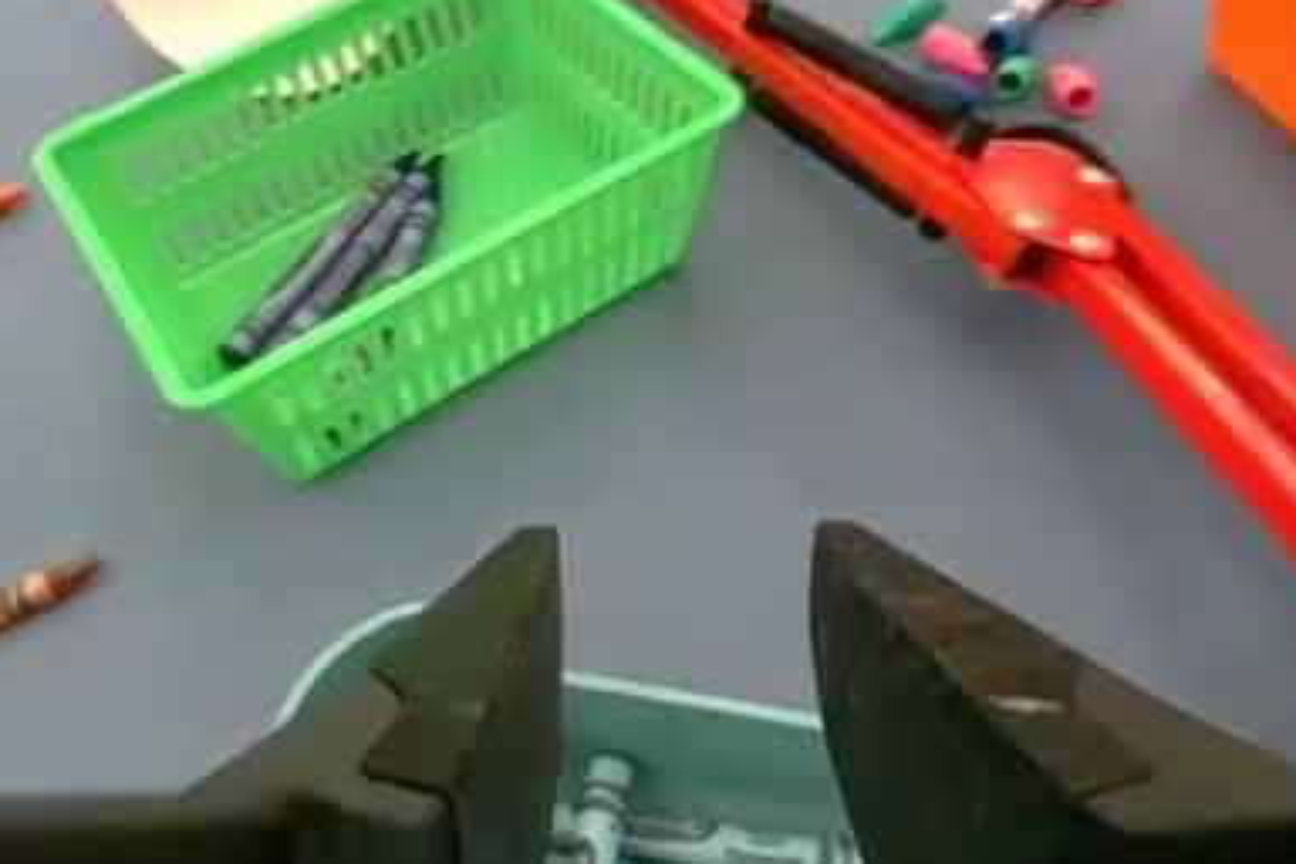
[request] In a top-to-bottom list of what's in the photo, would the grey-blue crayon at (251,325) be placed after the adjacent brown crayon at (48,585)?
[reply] no
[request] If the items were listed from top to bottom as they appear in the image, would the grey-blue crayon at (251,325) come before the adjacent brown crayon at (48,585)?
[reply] yes
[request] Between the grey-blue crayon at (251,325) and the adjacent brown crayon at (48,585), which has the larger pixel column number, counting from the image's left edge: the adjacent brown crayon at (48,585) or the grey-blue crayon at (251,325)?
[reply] the grey-blue crayon
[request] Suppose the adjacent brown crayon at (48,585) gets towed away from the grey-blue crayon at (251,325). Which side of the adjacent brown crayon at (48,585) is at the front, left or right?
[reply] left
